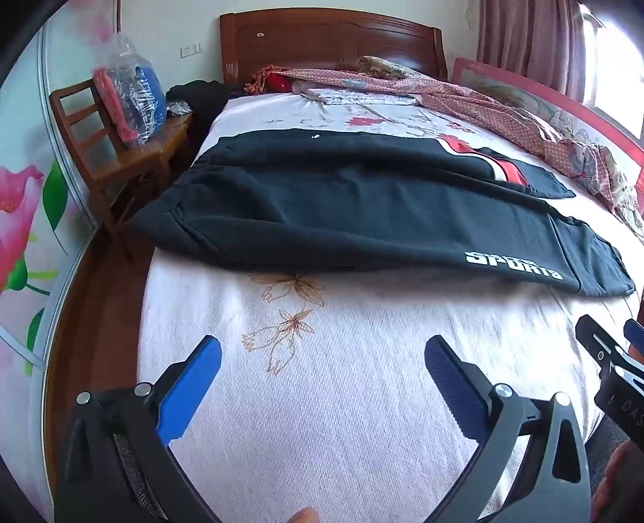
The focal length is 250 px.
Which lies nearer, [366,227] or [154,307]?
[154,307]

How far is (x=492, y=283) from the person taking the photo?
0.192 metres

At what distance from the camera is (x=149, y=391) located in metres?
0.061

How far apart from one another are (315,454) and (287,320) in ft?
0.307

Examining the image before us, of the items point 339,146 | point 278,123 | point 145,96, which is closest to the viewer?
point 339,146

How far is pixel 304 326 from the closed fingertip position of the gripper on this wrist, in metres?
0.041

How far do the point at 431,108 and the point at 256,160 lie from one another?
35.18 inches

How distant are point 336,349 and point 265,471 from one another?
92 millimetres

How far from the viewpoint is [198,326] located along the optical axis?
0.168m

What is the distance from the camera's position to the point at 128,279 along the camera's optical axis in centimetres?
86.9

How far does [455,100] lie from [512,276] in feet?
3.332

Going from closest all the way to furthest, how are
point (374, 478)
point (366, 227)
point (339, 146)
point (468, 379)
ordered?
1. point (468, 379)
2. point (374, 478)
3. point (366, 227)
4. point (339, 146)

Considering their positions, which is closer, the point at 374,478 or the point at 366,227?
the point at 374,478

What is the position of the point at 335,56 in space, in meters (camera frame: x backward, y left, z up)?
(-1.246, -0.107, 1.483)

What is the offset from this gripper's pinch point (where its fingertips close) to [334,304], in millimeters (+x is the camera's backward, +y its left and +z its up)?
(-52, -11, 10)

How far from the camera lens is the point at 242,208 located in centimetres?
24.2

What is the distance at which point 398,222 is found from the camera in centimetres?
24.0

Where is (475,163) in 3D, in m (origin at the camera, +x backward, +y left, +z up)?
(-0.307, -0.245, 0.167)

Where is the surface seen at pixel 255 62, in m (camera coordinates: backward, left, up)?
(-1.148, 0.417, 1.350)

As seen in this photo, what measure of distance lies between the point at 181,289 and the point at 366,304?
15.5 cm

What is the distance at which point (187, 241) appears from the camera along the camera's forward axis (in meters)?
0.208

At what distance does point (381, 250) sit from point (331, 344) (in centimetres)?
7.8

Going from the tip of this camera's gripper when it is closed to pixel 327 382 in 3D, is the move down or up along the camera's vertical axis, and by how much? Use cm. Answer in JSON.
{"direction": "down", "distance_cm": 3.4}

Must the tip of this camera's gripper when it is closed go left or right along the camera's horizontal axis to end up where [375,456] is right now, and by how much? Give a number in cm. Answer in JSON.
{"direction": "right", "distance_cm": 3.2}

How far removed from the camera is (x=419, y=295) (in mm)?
185

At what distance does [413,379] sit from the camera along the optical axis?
14.1 cm

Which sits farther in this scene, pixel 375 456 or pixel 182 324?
pixel 182 324
